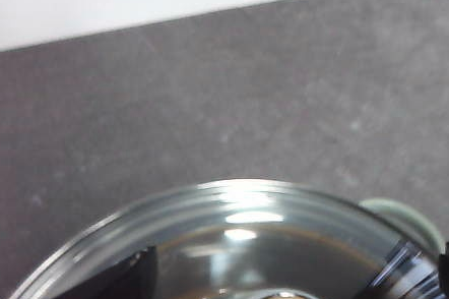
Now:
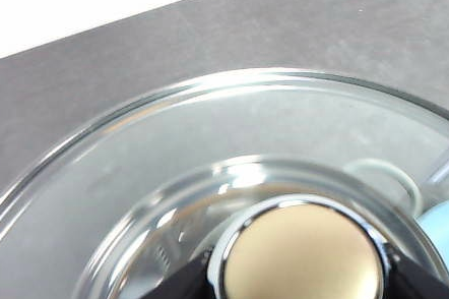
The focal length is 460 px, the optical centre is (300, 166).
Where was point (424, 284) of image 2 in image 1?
on the gripper
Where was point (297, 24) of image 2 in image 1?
[273, 59]
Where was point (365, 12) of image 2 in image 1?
[344, 54]
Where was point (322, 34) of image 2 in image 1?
[300, 71]
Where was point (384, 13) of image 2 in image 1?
[364, 57]
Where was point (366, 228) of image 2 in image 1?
moved
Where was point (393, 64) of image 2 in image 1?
[376, 107]
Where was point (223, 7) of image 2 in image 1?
[193, 35]
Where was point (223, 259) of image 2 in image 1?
moved
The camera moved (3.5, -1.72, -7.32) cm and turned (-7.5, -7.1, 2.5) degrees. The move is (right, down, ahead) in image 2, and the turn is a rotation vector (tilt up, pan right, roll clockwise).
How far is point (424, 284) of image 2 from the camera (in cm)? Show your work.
Match in image 1: it moves with the camera, so can't triangulate
Estimated depth ≈ 10.3 cm
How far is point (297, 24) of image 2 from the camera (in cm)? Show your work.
Match in image 1: (273, 59)
Lens distortion: small
With the camera's turn undone = (273, 59) rotated by (7.5, 7.1, -2.5) degrees = (324, -7)
Disparity in y = -7 - 24 = -31 px
Pixels from centre = -7 - 166 = -173 px
Depth = (focal length * move down - pixels from centre * move ahead) / disparity = (460 * (-1.72) - (-173) * (-7.32)) / (-31) = (-791.2 - 1266.36) / (-31) = -2057.56 / (-31) = 66.4 cm
